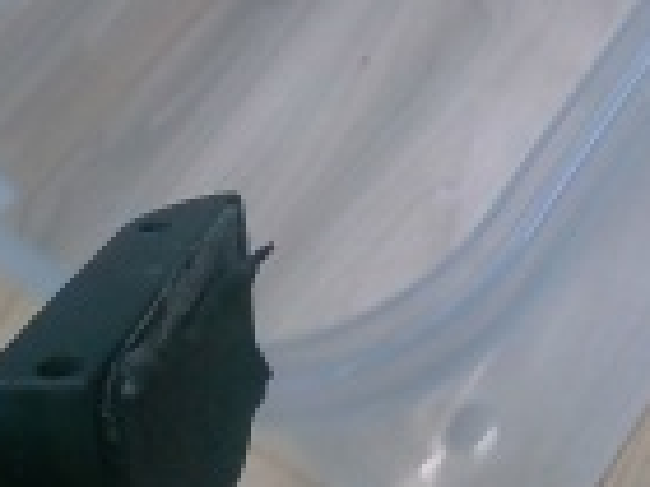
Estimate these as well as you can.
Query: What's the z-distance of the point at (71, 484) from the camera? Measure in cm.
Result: I'd estimate 7.7 cm.
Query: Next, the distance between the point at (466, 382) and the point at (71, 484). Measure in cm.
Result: My estimate is 14.8 cm.
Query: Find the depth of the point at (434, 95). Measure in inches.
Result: Close to 10.3 in.
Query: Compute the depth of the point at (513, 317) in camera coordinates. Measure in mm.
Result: Roughly 221 mm from the viewpoint.
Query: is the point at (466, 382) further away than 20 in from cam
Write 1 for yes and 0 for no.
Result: 0
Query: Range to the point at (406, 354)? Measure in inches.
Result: Somewhere near 8.9 in.
